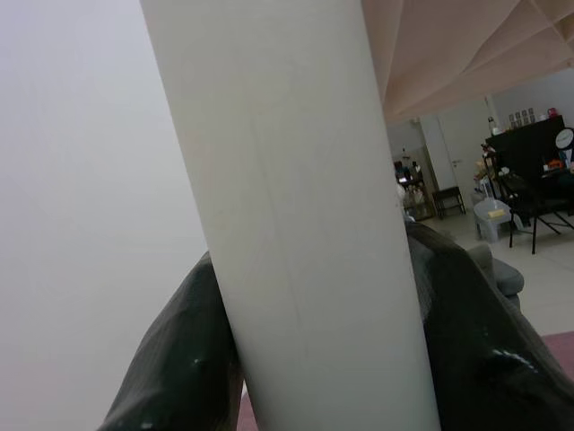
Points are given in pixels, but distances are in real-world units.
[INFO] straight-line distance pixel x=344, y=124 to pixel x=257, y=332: 0.037 meters
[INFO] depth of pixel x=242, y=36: 0.055 meters
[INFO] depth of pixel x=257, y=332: 0.061 meters
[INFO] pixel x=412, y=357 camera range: 0.060 meters
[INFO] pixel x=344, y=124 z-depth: 0.058 meters
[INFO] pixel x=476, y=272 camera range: 0.063 meters
